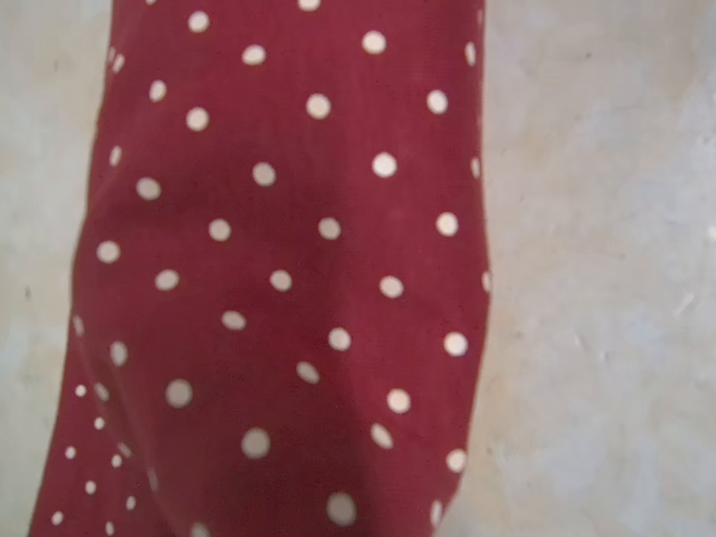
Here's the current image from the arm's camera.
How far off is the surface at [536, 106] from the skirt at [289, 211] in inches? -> Somewhere around 2.8 in.
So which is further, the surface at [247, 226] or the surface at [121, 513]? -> The surface at [121, 513], by depth.
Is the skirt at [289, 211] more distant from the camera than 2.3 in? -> yes
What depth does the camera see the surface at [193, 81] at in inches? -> That's 3.6 in.
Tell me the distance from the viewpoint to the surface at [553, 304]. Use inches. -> It's 4.9 in away.
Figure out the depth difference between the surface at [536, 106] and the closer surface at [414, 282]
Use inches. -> By about 1.1 in.
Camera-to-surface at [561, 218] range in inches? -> About 4.9 in from the camera.
